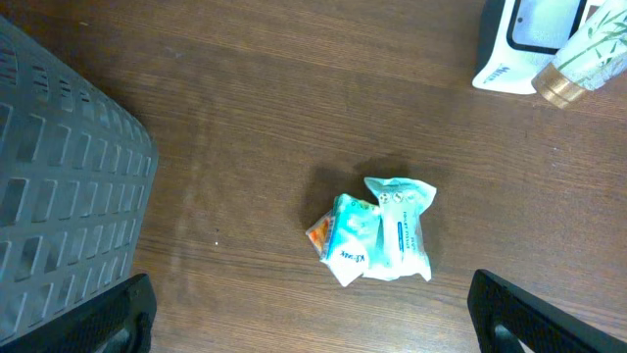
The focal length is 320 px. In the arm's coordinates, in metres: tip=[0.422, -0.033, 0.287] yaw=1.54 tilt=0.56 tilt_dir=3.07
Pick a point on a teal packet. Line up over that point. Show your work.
Teal packet: pixel (404, 194)
Where the gripper would land: (307, 231)
Error right in the picture ≈ 0.107 m
Error up in the picture ≈ 0.042 m
Picture right, in the arm's axes = (cos(yaw), sin(yaw)) = (cos(1.54), sin(1.54)) = (0.031, 1.000)
Picture up, in the arm's axes = (-sin(yaw), cos(yaw)) = (-1.000, 0.031)
Move = error right × picture right + error up × picture up = 0.107 × (0.031, 1.000) + 0.042 × (-1.000, 0.031) = (-0.039, 0.108) m
Target = tip + move = (0.422, -0.033) + (-0.039, 0.108) = (0.383, 0.075) m
Distance to move = √((-0.039)² + 0.108²) = 0.115 m
Lined up before moving (within 0.02 m)? 0.115 ≥ 0.02, so no
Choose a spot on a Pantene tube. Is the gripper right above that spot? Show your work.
Pantene tube: pixel (603, 29)
Where the gripper would land: (307, 231)
Error right in the picture ≈ 0.237 m
Error up in the picture ≈ 0.170 m
Picture right, in the arm's axes = (cos(yaw), sin(yaw)) = (cos(1.54), sin(1.54)) = (0.031, 1.000)
Picture up, in the arm's axes = (-sin(yaw), cos(yaw)) = (-1.000, 0.031)
Move = error right × picture right + error up × picture up = 0.237 × (0.031, 1.000) + 0.170 × (-1.000, 0.031) = (-0.163, 0.242) m
Target = tip + move = (0.422, -0.033) + (-0.163, 0.242) = (0.259, 0.209) m
Distance to move = √((-0.163)² + 0.242²) = 0.292 m
Lined up (within 0.02 m)? 0.292 ≥ 0.02, so no
